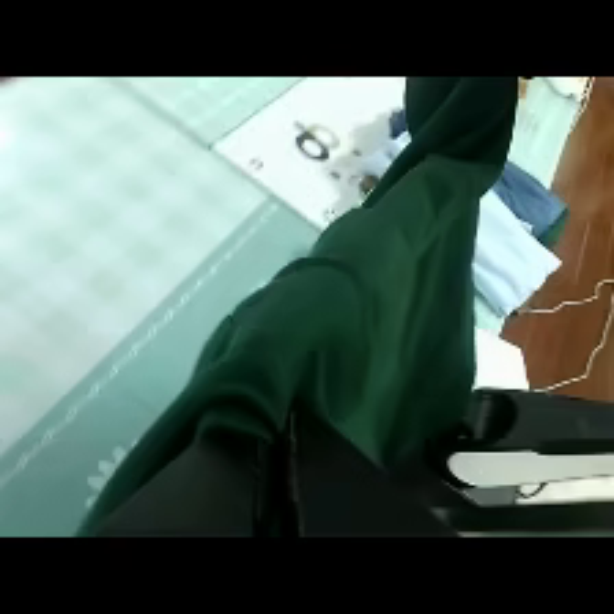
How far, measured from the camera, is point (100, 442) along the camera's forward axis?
0.644m

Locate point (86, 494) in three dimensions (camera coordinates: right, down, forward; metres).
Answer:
(-0.186, 0.165, 0.611)

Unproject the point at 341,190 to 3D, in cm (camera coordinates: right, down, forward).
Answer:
(8.6, -19.8, 102.5)

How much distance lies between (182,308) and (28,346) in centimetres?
17.9

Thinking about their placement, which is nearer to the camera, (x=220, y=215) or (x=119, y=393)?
(x=119, y=393)

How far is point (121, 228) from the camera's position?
0.808m

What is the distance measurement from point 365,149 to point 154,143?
1.231ft

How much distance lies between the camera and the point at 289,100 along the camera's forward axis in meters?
1.100

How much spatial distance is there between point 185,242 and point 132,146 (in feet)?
0.568

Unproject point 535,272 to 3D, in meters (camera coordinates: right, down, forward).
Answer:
(0.387, -0.070, 1.020)

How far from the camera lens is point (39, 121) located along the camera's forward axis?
0.861 m

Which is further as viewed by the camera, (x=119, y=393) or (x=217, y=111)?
(x=217, y=111)

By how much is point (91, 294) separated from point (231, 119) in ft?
1.400

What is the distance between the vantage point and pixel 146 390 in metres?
0.696

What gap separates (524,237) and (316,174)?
351 mm

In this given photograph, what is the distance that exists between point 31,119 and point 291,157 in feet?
1.229

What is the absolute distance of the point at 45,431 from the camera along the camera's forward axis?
0.627m

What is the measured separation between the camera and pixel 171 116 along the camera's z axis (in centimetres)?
97.1

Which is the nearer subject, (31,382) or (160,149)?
(31,382)

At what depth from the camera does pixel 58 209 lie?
2.577 ft

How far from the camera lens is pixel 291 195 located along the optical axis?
96.7 cm
